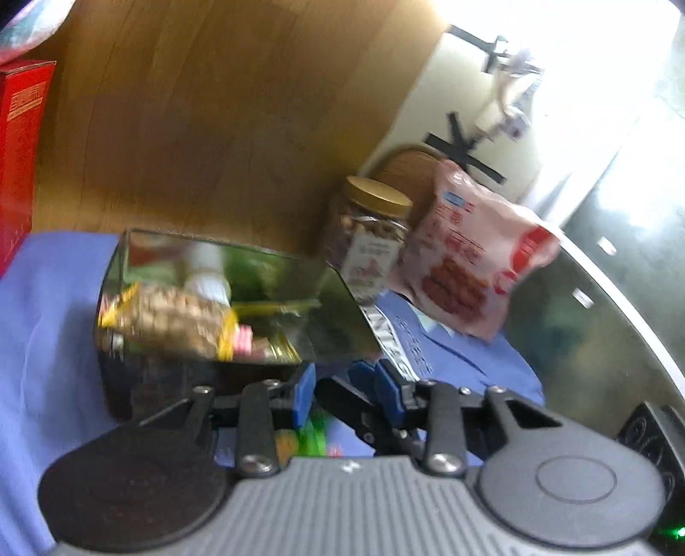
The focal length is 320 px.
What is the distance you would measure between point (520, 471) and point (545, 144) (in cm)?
68.0

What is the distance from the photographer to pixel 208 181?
13.15 inches

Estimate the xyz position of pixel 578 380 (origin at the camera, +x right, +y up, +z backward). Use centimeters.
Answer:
(46.0, -17.5, -50.7)

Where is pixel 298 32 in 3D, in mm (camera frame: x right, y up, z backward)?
(-53, 266, -241)

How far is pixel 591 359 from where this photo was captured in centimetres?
48.7

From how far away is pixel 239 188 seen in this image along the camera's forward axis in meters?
0.360

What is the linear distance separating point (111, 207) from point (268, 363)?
11.74 inches

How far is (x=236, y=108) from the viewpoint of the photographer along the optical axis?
283 millimetres

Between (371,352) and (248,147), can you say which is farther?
(248,147)

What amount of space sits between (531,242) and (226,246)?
0.426 meters

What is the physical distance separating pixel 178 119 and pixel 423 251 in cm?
38.1

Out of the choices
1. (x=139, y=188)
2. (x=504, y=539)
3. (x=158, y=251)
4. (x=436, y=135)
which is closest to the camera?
(x=504, y=539)

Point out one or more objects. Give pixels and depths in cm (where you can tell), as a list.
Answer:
- gold-lidded jar (368, 240): 37.2 cm
- clear plastic bin (343, 300)
- wooden board (214, 120): 28.2 cm
- pink snack bag (467, 257): 44.3 cm
- lilac-blue cloth (47, 325)

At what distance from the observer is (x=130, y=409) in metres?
0.159

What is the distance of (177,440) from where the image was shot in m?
0.062

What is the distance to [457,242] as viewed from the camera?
443 mm

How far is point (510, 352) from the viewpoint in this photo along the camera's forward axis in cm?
52.3

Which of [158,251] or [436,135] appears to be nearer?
[158,251]
